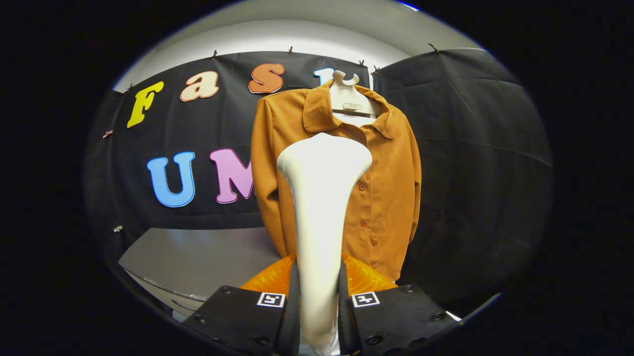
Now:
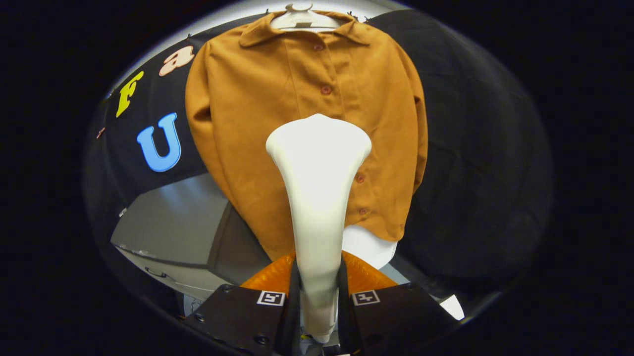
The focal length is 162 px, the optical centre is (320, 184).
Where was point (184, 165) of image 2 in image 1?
[198, 210]
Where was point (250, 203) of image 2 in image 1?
hidden
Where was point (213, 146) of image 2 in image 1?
[278, 219]
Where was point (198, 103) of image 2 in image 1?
[268, 183]
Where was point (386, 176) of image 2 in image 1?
[391, 240]
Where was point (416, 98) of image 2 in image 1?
[416, 182]
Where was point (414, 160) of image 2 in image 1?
[409, 226]
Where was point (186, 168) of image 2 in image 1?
[199, 212]
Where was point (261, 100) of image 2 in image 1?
hidden
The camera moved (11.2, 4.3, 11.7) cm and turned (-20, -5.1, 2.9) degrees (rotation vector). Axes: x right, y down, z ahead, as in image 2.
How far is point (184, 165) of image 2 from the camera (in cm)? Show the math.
Same point in image 1: (198, 210)
Lens distortion: too large to triangulate
Estimated depth ≈ 60.9 cm
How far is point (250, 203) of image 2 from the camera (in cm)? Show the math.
Same point in image 1: hidden, so can't triangulate
Estimated depth ≈ 24.8 cm
